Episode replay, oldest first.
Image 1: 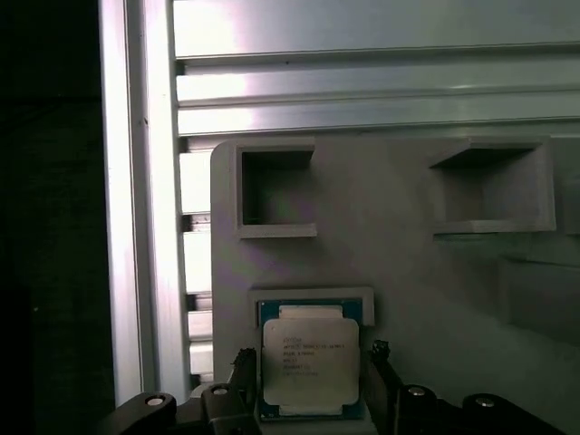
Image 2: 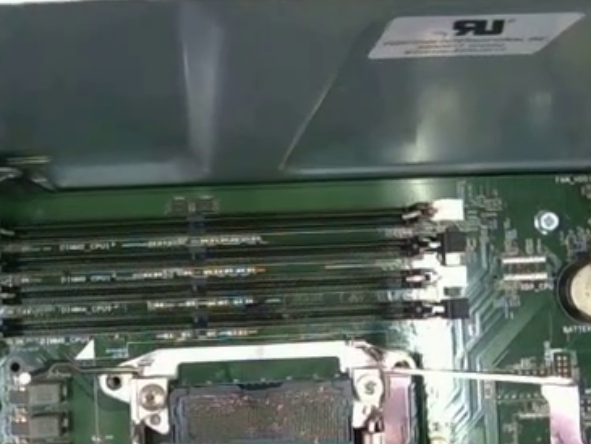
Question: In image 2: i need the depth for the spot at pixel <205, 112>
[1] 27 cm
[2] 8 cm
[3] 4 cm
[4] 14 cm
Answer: 4

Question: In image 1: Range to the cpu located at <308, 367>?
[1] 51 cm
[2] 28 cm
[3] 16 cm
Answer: 3

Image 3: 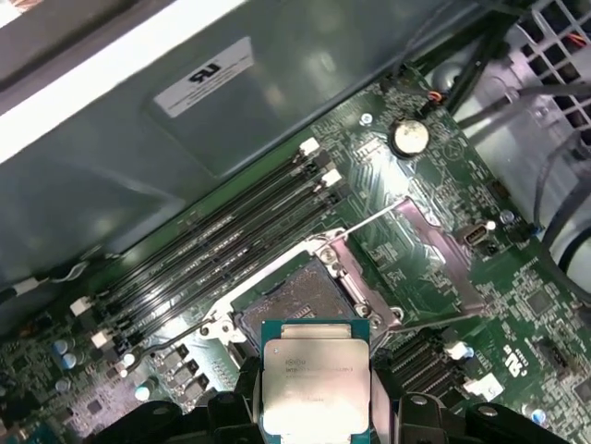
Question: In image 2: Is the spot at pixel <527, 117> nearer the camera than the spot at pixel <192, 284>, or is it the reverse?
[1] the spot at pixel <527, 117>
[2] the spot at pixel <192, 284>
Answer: 1

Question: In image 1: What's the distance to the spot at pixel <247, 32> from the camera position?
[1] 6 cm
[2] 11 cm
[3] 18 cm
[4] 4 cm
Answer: 3

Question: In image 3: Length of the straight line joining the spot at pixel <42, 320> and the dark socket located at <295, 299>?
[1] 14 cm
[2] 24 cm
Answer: 1

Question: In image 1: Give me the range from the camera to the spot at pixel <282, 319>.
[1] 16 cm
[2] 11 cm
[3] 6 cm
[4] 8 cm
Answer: 1

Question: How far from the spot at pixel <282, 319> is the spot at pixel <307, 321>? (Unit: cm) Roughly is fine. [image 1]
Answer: 1 cm

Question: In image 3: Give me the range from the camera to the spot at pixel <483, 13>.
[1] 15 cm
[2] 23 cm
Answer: 2

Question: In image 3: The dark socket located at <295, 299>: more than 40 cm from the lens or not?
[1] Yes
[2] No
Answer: 2

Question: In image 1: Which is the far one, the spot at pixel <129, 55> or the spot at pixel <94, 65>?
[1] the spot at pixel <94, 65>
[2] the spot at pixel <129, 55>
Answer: 1

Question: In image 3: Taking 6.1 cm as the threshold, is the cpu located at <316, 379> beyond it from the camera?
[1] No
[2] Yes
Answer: 2

